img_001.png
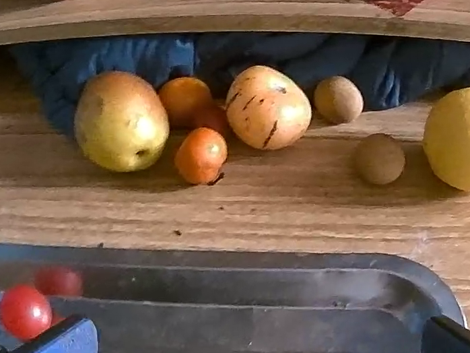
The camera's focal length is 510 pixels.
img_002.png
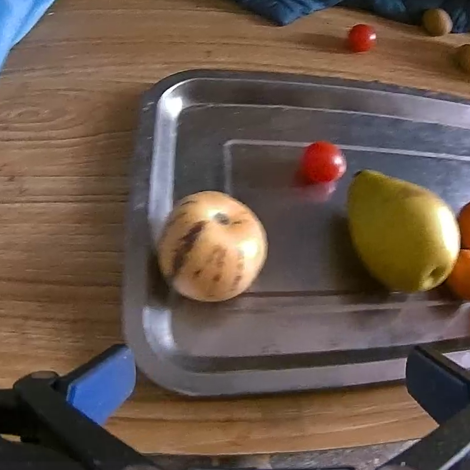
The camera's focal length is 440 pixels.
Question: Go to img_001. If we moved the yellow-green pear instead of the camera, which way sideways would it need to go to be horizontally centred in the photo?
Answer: right

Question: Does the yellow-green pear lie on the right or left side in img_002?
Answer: right

